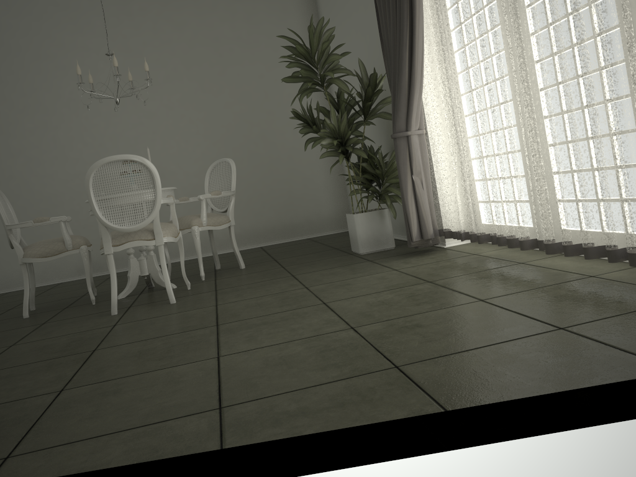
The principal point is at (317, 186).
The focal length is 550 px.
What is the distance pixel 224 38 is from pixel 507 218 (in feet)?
16.4

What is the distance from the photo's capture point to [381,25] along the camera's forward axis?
4.33m

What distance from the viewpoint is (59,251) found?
4277mm

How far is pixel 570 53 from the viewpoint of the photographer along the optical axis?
2542 millimetres

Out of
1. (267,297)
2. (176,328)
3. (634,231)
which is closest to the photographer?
(634,231)

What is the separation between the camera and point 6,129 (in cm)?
657

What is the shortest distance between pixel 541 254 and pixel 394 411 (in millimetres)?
2243

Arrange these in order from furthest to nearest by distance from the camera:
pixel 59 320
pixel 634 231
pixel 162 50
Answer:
1. pixel 162 50
2. pixel 59 320
3. pixel 634 231

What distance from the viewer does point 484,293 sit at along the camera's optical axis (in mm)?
2635

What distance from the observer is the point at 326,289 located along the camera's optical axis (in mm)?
3408

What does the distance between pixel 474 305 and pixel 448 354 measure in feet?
2.09

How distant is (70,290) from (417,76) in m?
4.11

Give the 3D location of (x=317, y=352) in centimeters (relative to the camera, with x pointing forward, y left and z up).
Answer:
(212, 0, -64)

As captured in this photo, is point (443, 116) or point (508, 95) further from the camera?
point (443, 116)

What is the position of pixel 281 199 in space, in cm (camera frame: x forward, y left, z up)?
(716, 48, -16)

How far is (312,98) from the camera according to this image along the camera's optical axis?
7285 mm

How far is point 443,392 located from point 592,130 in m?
1.45

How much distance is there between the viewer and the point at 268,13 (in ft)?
23.7

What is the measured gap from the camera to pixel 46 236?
260 inches

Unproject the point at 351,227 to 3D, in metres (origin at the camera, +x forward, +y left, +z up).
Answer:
(4.88, -0.30, -0.36)

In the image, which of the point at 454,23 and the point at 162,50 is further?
the point at 162,50

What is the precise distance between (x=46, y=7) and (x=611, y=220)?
6.72m

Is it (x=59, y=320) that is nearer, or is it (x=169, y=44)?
(x=59, y=320)
